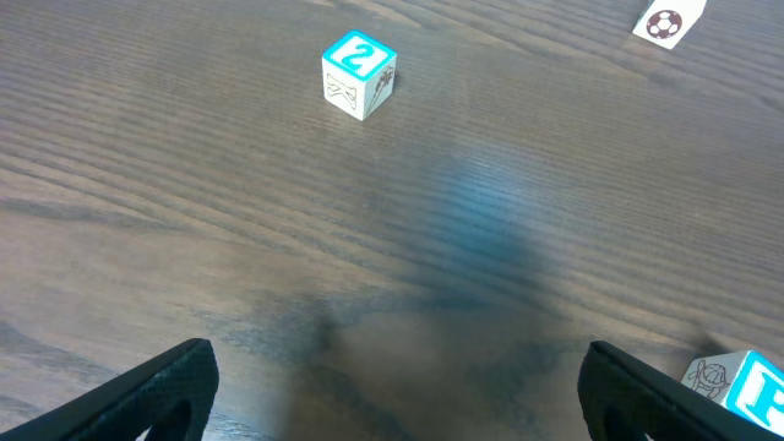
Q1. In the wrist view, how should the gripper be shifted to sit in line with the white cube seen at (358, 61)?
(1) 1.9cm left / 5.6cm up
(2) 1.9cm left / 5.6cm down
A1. (1)

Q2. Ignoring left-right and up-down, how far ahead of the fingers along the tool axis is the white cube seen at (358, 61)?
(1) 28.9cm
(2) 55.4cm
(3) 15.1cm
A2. (3)

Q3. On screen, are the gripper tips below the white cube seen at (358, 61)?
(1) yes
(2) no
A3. (1)

